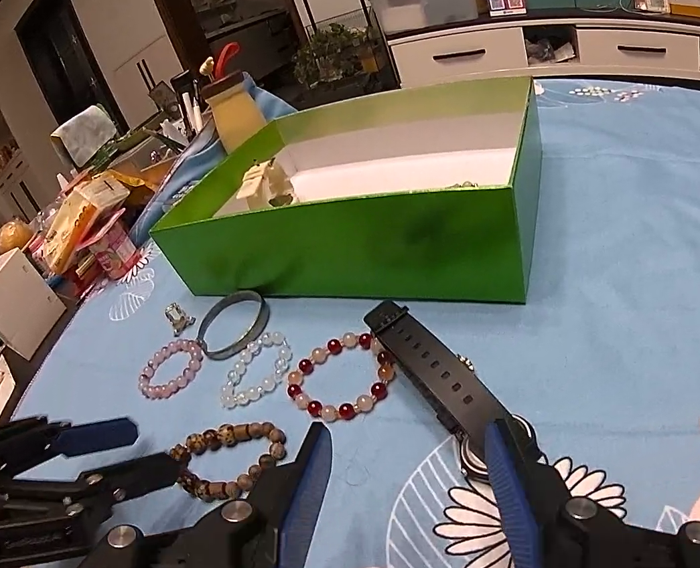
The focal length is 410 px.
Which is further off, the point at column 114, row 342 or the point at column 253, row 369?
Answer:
The point at column 114, row 342 is the farther one.
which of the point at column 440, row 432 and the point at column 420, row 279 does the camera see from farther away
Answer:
My answer is the point at column 420, row 279.
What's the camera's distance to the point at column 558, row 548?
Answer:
Its depth is about 6 centimeters.
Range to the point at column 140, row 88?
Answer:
Somewhere near 252 centimeters.
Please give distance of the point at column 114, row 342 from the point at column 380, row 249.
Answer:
About 29 centimeters.
